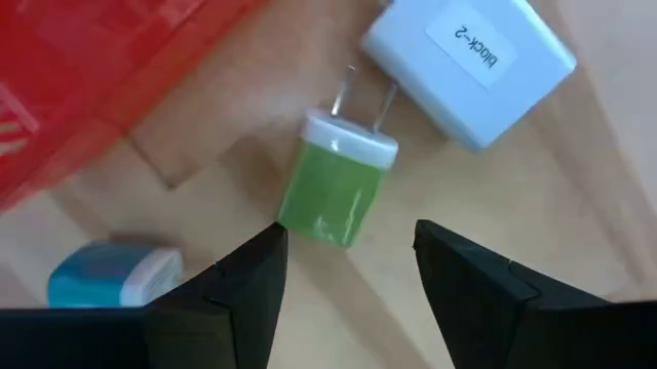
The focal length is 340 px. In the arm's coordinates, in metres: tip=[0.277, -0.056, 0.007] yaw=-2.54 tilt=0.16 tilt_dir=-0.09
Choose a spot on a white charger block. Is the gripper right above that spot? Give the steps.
White charger block: at (467, 62)
Where the gripper would land: (360, 231)
Error right in the image ≈ 0.029 m
Error up in the image ≈ 0.055 m
Image right, in the arm's axes = (cos(yaw), sin(yaw)) = (cos(-2.54), sin(-2.54)) = (-0.824, -0.566)
Image up, in the arm's axes = (-sin(yaw), cos(yaw)) = (0.566, -0.824)
Move = error right * image right + error up * image up = 0.029 * (-0.824, -0.566) + 0.055 * (0.566, -0.824) = (0.007, -0.062) m
New position = tip + move = (0.277, -0.056) + (0.007, -0.062) = (0.284, -0.118) m
Length of the move = sqrt(0.007^2 + (-0.062)^2) = 0.062 m
Lined up (within 0.02 m)? 0.062 >= 0.02, so no
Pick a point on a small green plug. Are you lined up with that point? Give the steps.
Small green plug: at (344, 185)
Where the gripper would land: (360, 231)
Error right in the image ≈ -0.005 m
Error up in the image ≈ 0.017 m
Image right, in the arm's axes = (cos(yaw), sin(yaw)) = (cos(-2.54), sin(-2.54)) = (-0.824, -0.566)
Image up, in the arm's axes = (-sin(yaw), cos(yaw)) = (0.566, -0.824)
Move = error right * image right + error up * image up = -0.005 * (-0.824, -0.566) + 0.017 * (0.566, -0.824) = (0.014, -0.011) m
New position = tip + move = (0.277, -0.056) + (0.014, -0.011) = (0.291, -0.067) m
Length of the move = sqrt(0.014^2 + (-0.011)^2) = 0.018 m
Lined up (within 0.02 m)? 0.018 < 0.02, so yes
